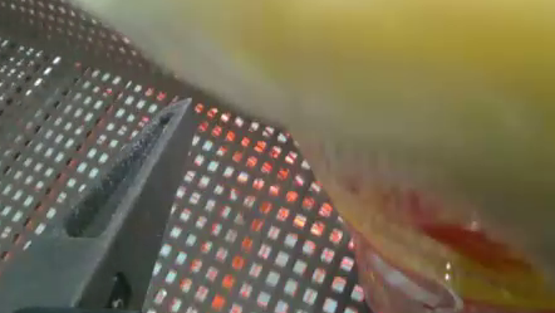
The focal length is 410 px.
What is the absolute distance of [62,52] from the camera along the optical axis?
33.3 centimetres

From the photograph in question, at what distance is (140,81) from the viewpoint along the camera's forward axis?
0.300 metres

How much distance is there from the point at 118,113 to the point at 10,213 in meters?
0.092

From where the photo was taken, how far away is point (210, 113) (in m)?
0.273

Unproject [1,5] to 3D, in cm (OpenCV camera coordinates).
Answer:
(-20.7, -11.4, 32.8)

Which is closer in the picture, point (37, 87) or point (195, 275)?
point (195, 275)

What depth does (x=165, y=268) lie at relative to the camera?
9.44 inches

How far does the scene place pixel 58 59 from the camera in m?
0.337

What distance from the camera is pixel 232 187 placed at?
0.245 m

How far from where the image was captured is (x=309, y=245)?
21.9cm

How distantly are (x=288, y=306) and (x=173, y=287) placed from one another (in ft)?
0.217

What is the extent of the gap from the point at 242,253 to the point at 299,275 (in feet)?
0.112

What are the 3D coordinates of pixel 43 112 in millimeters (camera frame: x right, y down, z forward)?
(-169, -32, 316)

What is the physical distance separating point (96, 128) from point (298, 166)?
5.82 inches

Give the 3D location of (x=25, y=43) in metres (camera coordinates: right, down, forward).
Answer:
(-0.203, -0.092, 0.353)

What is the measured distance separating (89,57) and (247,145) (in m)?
0.150

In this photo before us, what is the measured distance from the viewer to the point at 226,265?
22.8cm

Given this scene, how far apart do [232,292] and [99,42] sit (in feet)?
0.637

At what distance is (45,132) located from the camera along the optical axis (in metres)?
0.308

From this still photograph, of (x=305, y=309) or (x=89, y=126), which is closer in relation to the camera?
(x=305, y=309)
